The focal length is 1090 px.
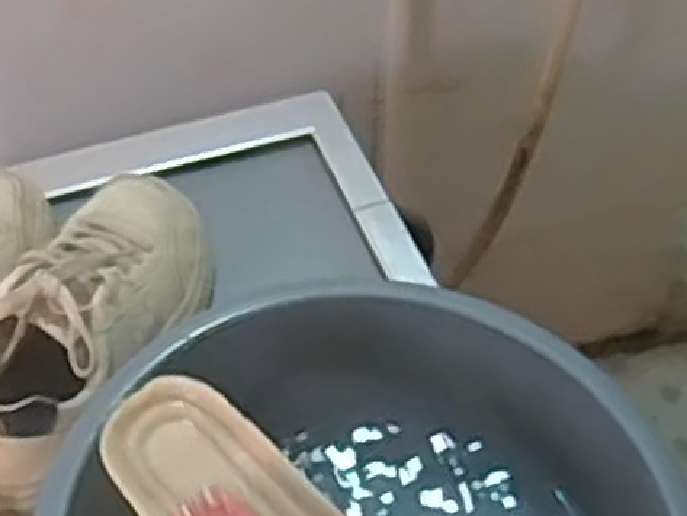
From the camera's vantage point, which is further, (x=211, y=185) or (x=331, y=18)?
(x=331, y=18)

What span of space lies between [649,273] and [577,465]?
48.41 inches

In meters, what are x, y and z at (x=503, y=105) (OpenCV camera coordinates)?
(0.174, -0.168, 1.211)

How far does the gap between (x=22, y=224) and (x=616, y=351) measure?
1186 mm

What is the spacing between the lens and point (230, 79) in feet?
3.691

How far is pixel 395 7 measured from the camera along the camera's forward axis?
3.712 ft

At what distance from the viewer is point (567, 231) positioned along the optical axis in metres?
1.657

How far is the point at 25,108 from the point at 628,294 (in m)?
1.019

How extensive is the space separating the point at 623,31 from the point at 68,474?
3.029 ft

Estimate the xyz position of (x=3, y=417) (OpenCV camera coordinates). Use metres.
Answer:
(-0.177, 0.083, 0.552)

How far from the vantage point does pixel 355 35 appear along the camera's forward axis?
1.143m

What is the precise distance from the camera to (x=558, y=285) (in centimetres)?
164.6

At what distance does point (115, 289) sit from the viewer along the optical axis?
62.0 cm

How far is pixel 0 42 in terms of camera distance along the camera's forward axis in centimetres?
98.4

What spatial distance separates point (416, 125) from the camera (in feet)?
3.986

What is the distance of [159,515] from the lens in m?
0.456

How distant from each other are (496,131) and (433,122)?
0.070 meters

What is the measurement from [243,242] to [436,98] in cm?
46.4

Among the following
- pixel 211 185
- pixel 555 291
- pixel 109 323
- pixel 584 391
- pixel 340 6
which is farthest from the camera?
pixel 555 291

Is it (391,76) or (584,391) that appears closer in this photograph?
(584,391)

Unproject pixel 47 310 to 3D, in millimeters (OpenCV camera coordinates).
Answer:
(-169, 30, 607)

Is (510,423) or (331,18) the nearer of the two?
(510,423)

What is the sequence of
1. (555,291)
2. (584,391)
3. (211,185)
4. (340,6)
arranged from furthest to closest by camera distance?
(555,291), (340,6), (211,185), (584,391)
